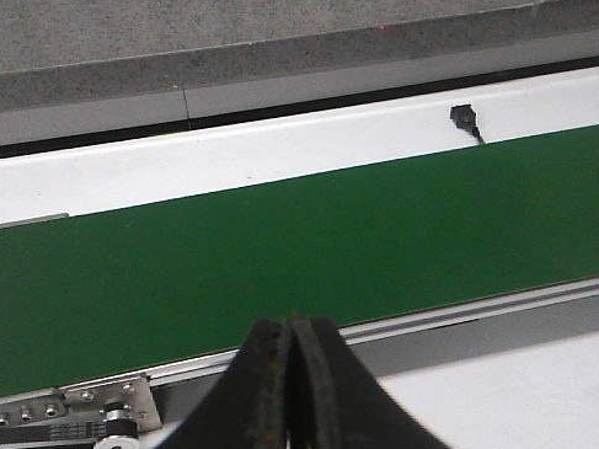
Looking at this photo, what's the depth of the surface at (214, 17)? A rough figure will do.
approximately 62 centimetres
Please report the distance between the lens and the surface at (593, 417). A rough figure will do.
approximately 41 centimetres
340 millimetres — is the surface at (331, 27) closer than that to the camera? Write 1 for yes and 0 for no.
0
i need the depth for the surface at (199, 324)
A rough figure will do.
approximately 39 centimetres
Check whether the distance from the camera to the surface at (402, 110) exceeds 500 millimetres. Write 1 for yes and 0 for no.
1
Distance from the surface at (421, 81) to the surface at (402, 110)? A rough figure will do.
approximately 4 centimetres
